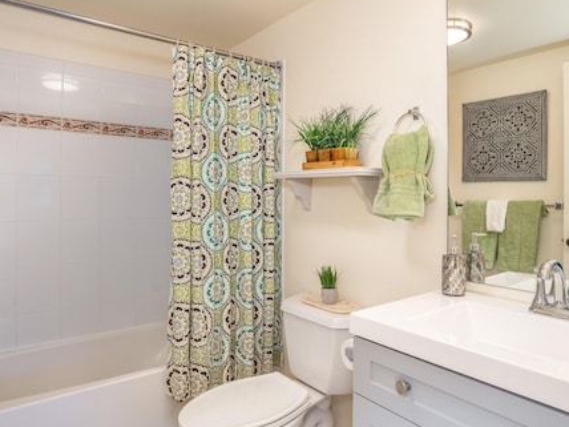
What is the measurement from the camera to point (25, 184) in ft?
7.73

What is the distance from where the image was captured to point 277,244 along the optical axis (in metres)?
2.30

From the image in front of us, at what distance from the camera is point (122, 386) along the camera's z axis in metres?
1.95

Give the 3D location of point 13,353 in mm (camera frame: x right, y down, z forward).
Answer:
(-1473, 759, 2310)

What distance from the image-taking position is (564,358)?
3.43 feet

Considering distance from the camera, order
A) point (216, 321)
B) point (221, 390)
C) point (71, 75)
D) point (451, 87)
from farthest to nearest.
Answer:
1. point (71, 75)
2. point (216, 321)
3. point (221, 390)
4. point (451, 87)

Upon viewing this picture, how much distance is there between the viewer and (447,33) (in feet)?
4.79

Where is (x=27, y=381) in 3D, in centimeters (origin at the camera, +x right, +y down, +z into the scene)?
(-139, 91, 230)

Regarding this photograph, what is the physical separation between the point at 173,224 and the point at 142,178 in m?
0.98

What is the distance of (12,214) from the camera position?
2324 mm

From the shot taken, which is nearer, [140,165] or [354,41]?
[354,41]

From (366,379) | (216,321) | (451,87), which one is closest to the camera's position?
(366,379)

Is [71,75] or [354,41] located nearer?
[354,41]

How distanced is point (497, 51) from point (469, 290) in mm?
865

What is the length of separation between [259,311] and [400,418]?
48.5 inches

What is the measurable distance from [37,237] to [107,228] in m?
0.37

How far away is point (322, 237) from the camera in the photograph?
206 centimetres

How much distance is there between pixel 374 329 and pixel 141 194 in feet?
6.81

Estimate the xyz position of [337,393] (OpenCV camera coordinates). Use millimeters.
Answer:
(225, 751, 1698)

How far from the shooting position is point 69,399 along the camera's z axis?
1.83 metres

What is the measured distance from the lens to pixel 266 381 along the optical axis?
1.78 metres

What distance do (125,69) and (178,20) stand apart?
536 mm

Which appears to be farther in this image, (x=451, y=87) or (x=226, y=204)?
(x=226, y=204)
